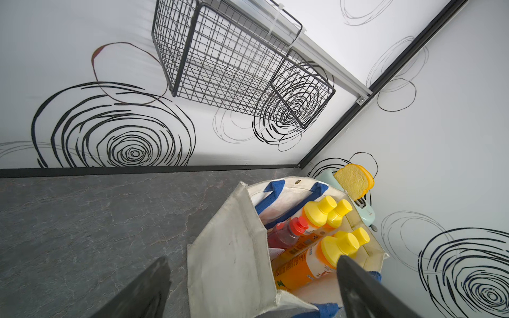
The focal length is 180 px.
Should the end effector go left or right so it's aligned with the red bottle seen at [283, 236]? right
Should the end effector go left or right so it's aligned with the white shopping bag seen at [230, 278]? left
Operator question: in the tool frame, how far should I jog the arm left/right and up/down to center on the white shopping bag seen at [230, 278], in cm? left 3.1, down 16.9
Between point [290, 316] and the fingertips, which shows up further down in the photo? Point [290, 316]
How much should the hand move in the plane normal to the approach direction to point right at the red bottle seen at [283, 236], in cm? right 6.1, down 19.2
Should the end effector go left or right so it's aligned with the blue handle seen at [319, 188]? right
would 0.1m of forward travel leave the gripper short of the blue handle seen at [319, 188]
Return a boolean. True
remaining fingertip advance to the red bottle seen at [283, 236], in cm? 18.5
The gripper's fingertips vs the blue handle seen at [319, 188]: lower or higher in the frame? Lower
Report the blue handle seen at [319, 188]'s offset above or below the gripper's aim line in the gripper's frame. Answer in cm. down 14.4
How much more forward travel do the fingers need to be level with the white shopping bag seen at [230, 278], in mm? 94
